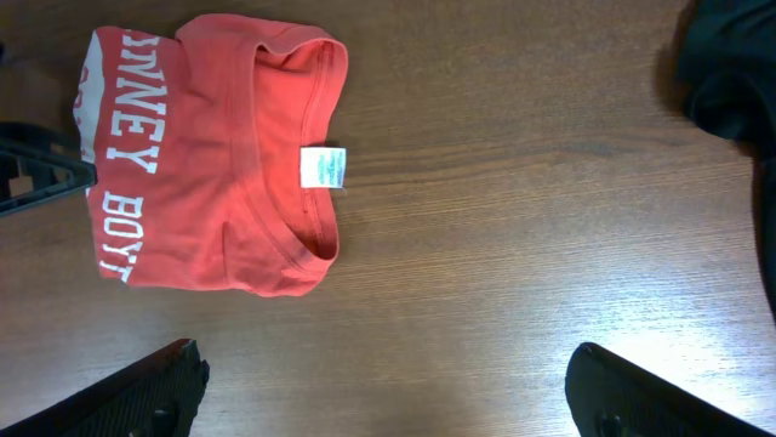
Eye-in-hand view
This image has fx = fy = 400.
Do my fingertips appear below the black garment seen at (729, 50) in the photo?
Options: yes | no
yes
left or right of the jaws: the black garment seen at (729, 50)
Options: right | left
right
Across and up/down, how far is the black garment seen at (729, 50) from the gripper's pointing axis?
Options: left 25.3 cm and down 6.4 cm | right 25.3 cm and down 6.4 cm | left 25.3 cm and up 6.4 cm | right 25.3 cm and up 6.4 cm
right 25.3 cm and up 6.4 cm
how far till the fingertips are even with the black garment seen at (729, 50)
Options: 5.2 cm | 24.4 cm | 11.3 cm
24.4 cm
